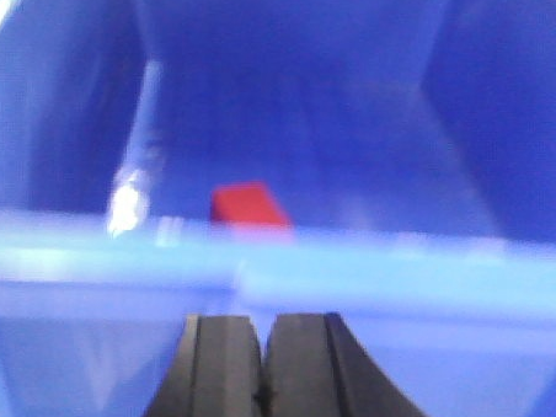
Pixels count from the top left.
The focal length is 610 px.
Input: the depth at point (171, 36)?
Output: Maybe 0.596 meters.
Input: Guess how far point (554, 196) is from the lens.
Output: Roughly 0.395 meters.
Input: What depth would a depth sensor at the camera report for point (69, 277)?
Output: Close to 0.159 meters.
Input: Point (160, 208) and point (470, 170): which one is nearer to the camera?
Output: Looks like point (160, 208).
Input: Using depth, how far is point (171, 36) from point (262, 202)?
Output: Roughly 0.278 meters in a straight line.
